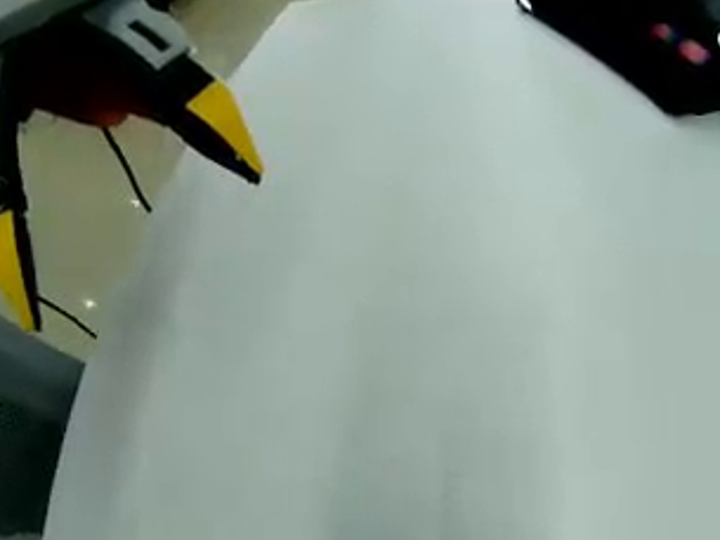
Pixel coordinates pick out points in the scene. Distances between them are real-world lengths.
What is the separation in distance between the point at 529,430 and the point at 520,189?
144 millimetres

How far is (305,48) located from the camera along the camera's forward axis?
44.2 centimetres

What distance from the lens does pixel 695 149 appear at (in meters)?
0.28

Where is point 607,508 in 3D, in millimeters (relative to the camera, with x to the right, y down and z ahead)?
(99, 96, 166)

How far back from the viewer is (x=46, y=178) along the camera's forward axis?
2.06 meters

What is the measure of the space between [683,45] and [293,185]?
0.30 metres

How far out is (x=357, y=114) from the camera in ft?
1.16

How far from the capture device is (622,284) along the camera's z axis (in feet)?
0.74

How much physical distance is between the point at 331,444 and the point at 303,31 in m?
0.42

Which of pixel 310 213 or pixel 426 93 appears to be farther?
pixel 426 93

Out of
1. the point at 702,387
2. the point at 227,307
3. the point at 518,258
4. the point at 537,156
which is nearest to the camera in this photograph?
the point at 702,387

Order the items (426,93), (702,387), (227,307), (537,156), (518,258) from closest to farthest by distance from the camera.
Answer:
(702,387) → (518,258) → (227,307) → (537,156) → (426,93)

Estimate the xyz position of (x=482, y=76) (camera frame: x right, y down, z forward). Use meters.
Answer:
(0.088, -0.153, 0.357)

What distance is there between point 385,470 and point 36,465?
24.7 centimetres

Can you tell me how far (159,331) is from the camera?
0.893 ft

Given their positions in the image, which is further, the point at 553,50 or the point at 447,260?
the point at 553,50

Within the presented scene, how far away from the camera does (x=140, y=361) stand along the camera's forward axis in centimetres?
26.2

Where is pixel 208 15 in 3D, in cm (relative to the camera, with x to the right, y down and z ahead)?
(-97.2, -158.1, 268.2)

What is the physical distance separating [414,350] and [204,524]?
0.13 meters

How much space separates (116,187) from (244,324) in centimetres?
183.0

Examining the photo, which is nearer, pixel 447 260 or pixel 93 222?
pixel 447 260

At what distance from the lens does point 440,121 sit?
330mm

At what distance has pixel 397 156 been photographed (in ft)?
1.03
